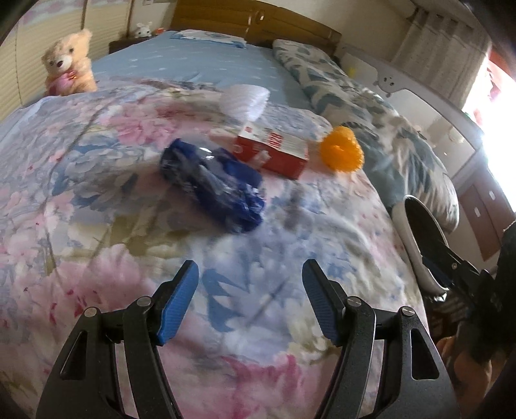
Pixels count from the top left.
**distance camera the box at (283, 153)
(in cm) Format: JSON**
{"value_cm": 21.3}

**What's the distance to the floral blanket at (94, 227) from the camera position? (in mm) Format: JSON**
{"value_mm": 133}

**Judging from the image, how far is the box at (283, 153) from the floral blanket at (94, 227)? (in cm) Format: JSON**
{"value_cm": 20.5}

